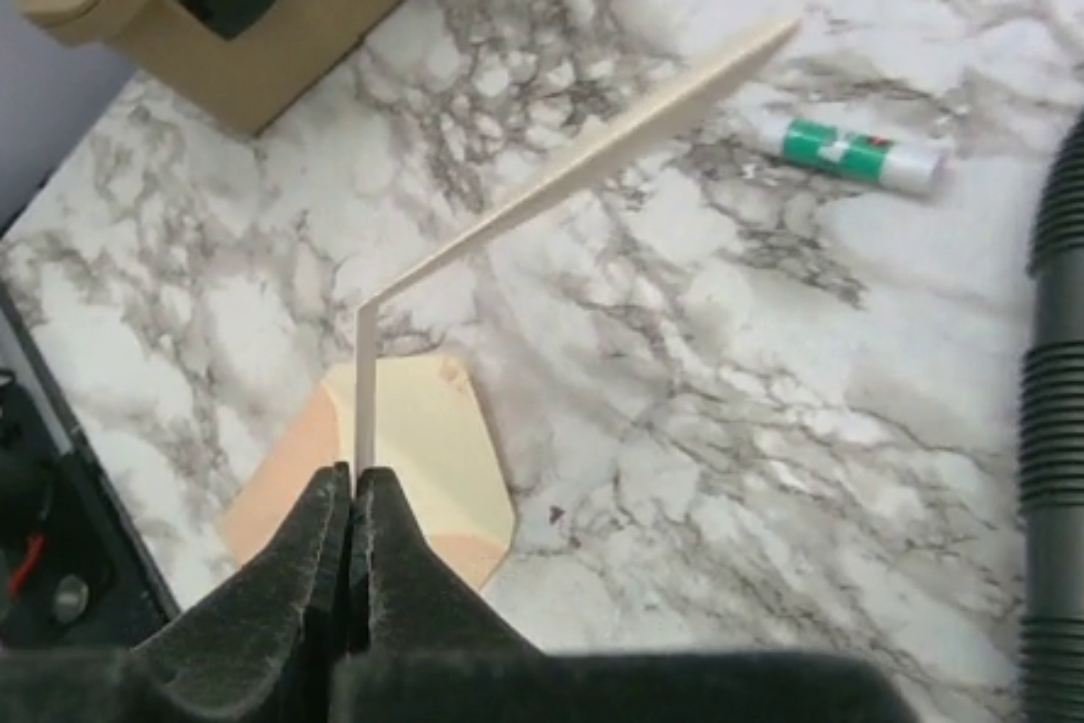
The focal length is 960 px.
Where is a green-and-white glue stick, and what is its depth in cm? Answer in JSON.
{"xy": [877, 159], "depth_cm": 43.1}
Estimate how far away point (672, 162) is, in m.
0.503
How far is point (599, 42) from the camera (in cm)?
55.1
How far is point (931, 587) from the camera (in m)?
0.385
